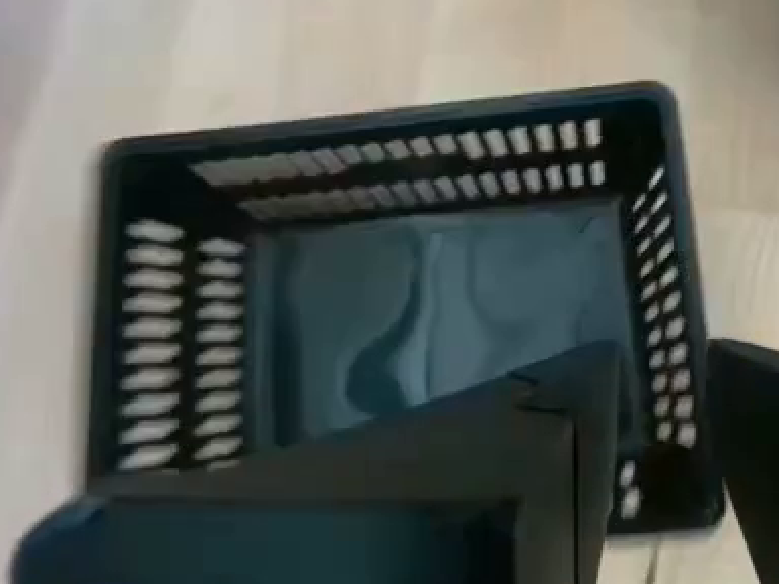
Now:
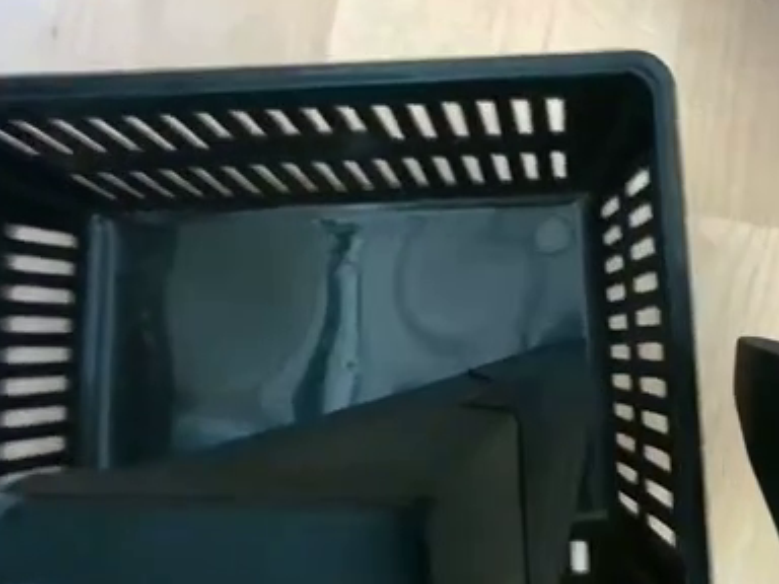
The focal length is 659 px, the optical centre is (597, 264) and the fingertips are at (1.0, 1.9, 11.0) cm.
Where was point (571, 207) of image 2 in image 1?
[609, 207]
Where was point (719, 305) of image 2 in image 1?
[731, 281]
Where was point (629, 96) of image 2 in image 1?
[646, 118]
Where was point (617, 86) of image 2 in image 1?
[637, 109]
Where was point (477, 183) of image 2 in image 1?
[534, 191]
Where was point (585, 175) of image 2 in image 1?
[619, 180]
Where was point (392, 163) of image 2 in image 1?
[467, 179]
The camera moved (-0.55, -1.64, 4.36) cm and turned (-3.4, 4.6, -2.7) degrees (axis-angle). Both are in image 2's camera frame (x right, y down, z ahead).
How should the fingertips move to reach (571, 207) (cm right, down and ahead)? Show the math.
In image 1: (609, 207)
Lens distortion: small
Corrected for the turn = (609, 207) rotated by (3.4, -4.6, 2.7) degrees = (560, 167)
Disparity in y = 167 − 207 = -40 px
Pixels from centre = 167 − 264 = -97 px
Depth = (focal length × move down − pixels from centre × move ahead) ÷ disparity = (659 × (-1.64) − (-97) × 4.36) ÷ (-40) = (-1080.76 − (-422.92)) ÷ (-40) = -657.84 ÷ (-40) = 16.4 cm
Right of the camera = (x − centre x) × depth ÷ focal length = (571 − 597) × 16.4 ÷ 659 = -0.6 cm
Down from the camera = (y − centre y) × depth ÷ focal length = (207 − 264) × 16.4 ÷ 659 = -1.4 cm
Offset = (right, down, depth) − fingertips = (-0.6, -1.4, 16.4) − (1.0, 1.9, 11.0) = (-1.6, -3.3, 5.4) cm
Between the fingers? no
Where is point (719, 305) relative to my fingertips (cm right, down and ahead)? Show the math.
In image 1: (731, 281)
Lens distortion: small
Corrected for the turn = (731, 281) rotated by (3.4, -4.6, 2.7) degrees = (677, 247)
Disparity in y = 247 − 305 = -58 px
Pixels from centre = 247 − 264 = -17 px
Depth = (focal length × move down − pixels from centre × move ahead) ÷ disparity = (659 × (-1.64) − (-17) × 4.36) ÷ (-58) = (-1080.76 − (-74.12)) ÷ (-58) = -1006.64 ÷ (-58) = 17.4 cm
Right of the camera = (x − centre x) × depth ÷ focal length = (719 − 597) × 17.4 ÷ 659 = 3.2 cm
Down from the camera = (y − centre y) × depth ÷ focal length = (305 − 264) × 17.4 ÷ 659 = 1.1 cm
Offset = (right, down, depth) − fingertips = (3.2, 1.1, 17.4) − (1.0, 1.9, 11.0) = (2.2, -0.8, 6.4) cm
Between the fingers? no
